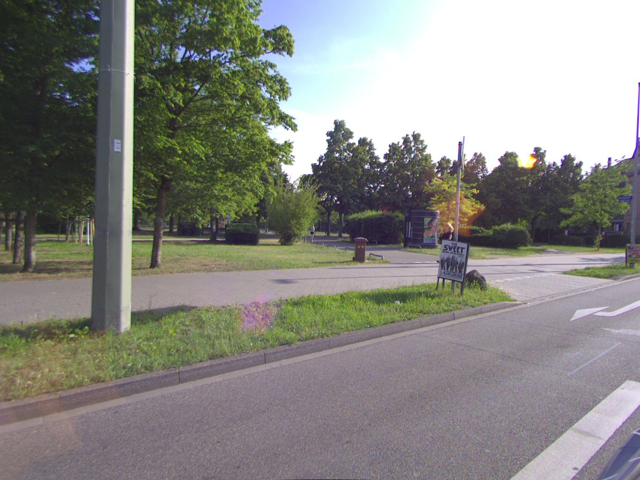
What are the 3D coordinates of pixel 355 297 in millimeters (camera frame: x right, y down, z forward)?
(677, 1060, 7551)

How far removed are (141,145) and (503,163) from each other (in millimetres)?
52646

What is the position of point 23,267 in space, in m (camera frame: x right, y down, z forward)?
(-7.12, 0.64, 9.65)

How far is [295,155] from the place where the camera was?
14014 millimetres

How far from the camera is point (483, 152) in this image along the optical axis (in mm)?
53417

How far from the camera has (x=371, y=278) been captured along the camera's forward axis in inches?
419

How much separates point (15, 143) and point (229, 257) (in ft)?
25.4

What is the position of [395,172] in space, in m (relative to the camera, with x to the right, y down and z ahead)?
(9.77, -8.51, 51.36)

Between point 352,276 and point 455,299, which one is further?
point 352,276

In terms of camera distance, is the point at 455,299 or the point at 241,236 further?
the point at 241,236

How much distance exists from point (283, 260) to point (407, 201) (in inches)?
1504

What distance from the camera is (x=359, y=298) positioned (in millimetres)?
7575

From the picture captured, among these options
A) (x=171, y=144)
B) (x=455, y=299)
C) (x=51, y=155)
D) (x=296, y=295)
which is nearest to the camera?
(x=296, y=295)

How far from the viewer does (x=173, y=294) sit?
293 inches

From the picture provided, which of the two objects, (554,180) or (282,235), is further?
(554,180)

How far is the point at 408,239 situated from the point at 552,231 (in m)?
49.4

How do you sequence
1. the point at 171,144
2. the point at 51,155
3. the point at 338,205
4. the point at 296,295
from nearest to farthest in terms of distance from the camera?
the point at 296,295 → the point at 171,144 → the point at 51,155 → the point at 338,205

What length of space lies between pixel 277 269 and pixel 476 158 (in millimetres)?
49357

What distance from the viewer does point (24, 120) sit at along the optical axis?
8.86m

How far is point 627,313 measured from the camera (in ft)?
25.9

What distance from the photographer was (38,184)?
9.09 metres

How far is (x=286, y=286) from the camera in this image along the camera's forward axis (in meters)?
8.77

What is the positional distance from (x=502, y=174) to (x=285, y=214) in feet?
119
